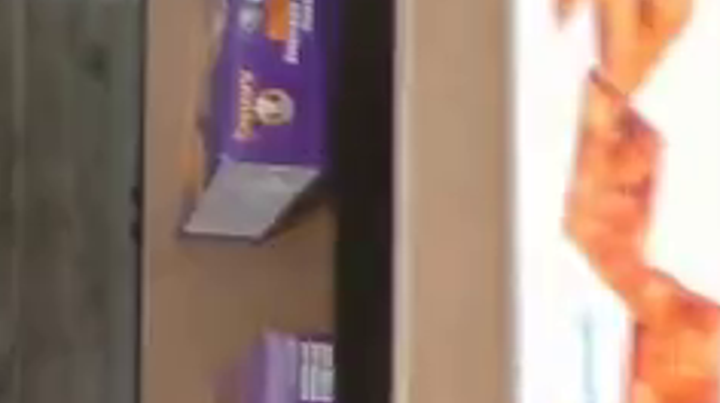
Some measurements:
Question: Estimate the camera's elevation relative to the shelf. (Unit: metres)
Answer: roughly 0.329 m

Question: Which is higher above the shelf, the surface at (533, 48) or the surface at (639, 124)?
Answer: the surface at (639, 124)

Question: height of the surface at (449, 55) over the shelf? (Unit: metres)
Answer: roughly 0.000 m

